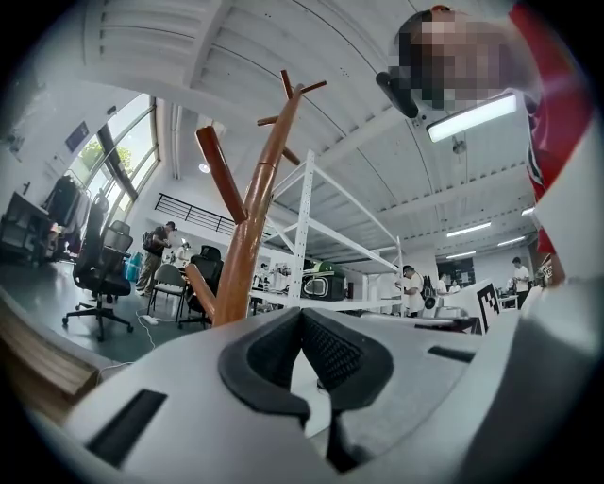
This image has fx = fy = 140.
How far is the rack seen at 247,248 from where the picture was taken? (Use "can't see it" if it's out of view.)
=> About 0.14 m.
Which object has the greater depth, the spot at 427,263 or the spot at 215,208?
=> The spot at 215,208.
